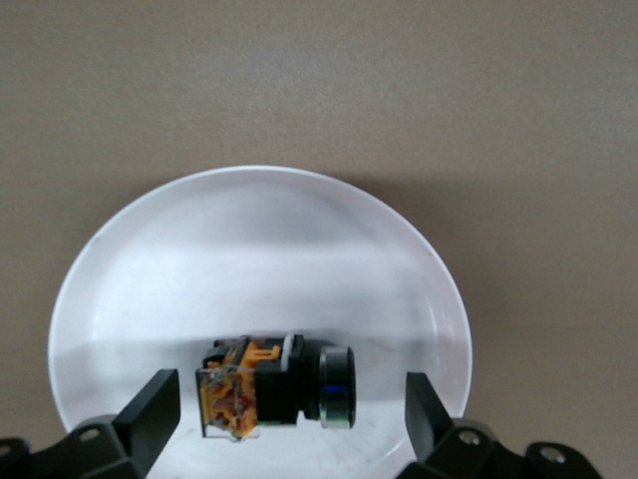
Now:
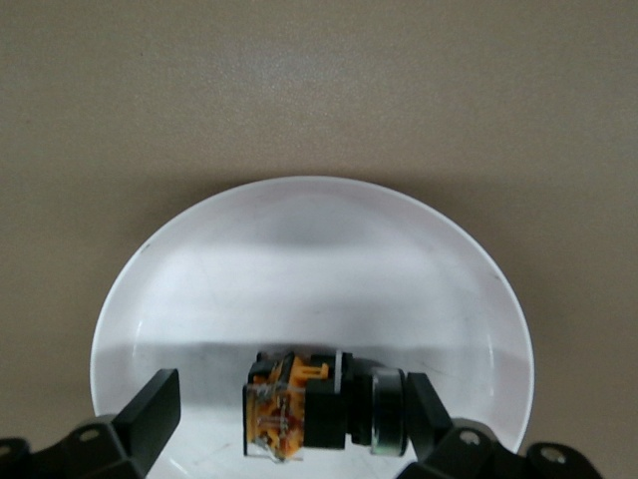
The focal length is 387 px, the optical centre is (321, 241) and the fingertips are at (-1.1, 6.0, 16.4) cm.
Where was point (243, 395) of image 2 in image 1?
[197, 379]
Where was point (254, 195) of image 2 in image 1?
[199, 186]
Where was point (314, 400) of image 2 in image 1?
[264, 379]
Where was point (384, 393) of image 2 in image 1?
[331, 369]
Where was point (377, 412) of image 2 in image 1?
[324, 387]
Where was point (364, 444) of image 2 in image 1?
[315, 418]
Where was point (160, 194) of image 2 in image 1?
[111, 190]
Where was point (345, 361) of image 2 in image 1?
[295, 342]
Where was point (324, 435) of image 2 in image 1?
[276, 412]
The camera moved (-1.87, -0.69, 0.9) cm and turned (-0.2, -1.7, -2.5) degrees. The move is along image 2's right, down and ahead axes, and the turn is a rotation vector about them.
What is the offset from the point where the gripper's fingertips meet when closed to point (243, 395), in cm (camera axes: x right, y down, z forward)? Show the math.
In image 1: (197, 379)
Lens distortion: small
Without the rotation = (197, 379) rotated by (0.2, 1.7, 2.5) degrees = (204, 371)
Shift in x = 204 - 243 = -39 px
Pixels from centre = 204 - 321 = -117 px
Depth = (focal length * move right - pixels from centre * move ahead) / shift = (387 * (-1.87) - (-117) * 0.9) / (-39) = (-723.69 - (-105.3)) / (-39) = -618.39 / (-39) = 15.9 cm
Right of the camera = (x - centre x) * depth / focal length = (243 - 321) * 15.9 / 387 = -3.2 cm
Down from the camera = (y - centre y) * depth / focal length = (395 - 241) * 15.9 / 387 = 6.3 cm
From the fingertips = (right, down, depth) - fingertips = (-3.2, 6.3, 15.9) - (-1.1, 6.0, 16.4) = (-2.1, 0.3, -0.5) cm
Is that point where the fingertips would close? maybe
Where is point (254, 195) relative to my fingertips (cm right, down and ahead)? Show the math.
In image 1: (199, 186)
Lens distortion: small
Without the rotation = (199, 186) rotated by (0.2, 1.7, 2.5) degrees = (214, 180)
Shift in x = 214 - 254 = -40 px
Pixels from centre = 214 - 321 = -107 px
Depth = (focal length * move right - pixels from centre * move ahead) / shift = (387 * (-1.87) - (-107) * 0.9) / (-40) = (-723.69 - (-96.3)) / (-40) = -627.39 / (-40) = 15.7 cm
Right of the camera = (x - centre x) * depth / focal length = (254 - 321) * 15.7 / 387 = -2.7 cm
Down from the camera = (y - centre y) * depth / focal length = (195 - 241) * 15.7 / 387 = -1.9 cm
From the fingertips = (right, down, depth) - fingertips = (-2.7, -1.9, 15.7) - (-1.1, 6.0, 16.4) = (-1.6, -7.9, -0.7) cm
Is that point where the fingertips would close? no
